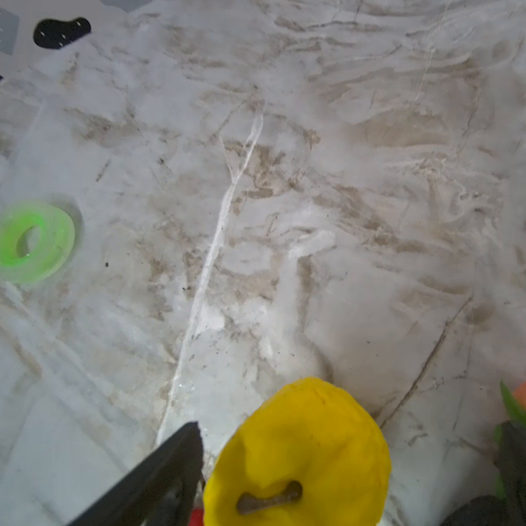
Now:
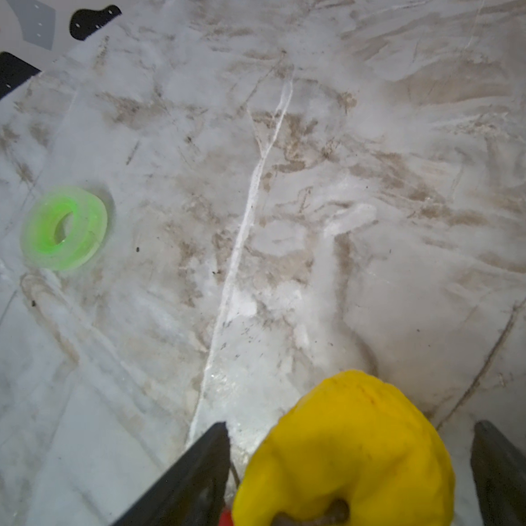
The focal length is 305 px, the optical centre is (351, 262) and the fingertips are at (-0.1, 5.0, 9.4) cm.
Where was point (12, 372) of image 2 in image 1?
out of view
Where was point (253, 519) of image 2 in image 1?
[223, 499]
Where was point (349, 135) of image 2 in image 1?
[313, 168]
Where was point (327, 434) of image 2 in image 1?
[286, 428]
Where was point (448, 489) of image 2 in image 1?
[381, 467]
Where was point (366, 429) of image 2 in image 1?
[317, 423]
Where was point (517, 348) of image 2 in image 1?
[448, 357]
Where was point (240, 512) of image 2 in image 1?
[211, 495]
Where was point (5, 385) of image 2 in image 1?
out of view
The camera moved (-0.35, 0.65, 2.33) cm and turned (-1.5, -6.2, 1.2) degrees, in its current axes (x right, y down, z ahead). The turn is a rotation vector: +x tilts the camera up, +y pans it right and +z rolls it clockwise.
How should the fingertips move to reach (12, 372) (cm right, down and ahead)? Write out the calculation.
Match in image 1: out of view, so can't triangulate
Depth by eye ≈ 18.2 cm
Right of the camera ≈ -20.3 cm
Down from the camera ≈ 6.2 cm
From the fingertips = (right, down, depth) − fingertips = (-20.3, 6.2, 18.2) − (-0.1, 5.0, 9.4) = (-20.2, 1.2, 8.8) cm
Between the fingers? no
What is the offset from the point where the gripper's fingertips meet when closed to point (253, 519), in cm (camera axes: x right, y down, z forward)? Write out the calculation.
Match in image 1: (223, 499)
Lens distortion: small
Corrected for the turn = (223, 499) rotated by (1.5, 6.2, -1.2) degrees = (267, 480)
Disparity in y = 480 − 519 = -39 px
Pixels from centre = 480 − 262 = 218 px
Depth = (focal length × move down − pixels from centre × move ahead) / disparity = (305 × 0.65 − 218 × 2.33) / (-39) = (198.25 − 507.94) / (-39) = -309.69 / (-39) = 7.9 cm
Right of the camera ≈ -2.6 cm
Down from the camera ≈ 6.3 cm
From the fingertips = (right, down, depth) − fingertips = (-2.6, 6.3, 7.9) − (-0.1, 5.0, 9.4) = (-2.5, 1.3, -1.5) cm
Between the fingers? maybe
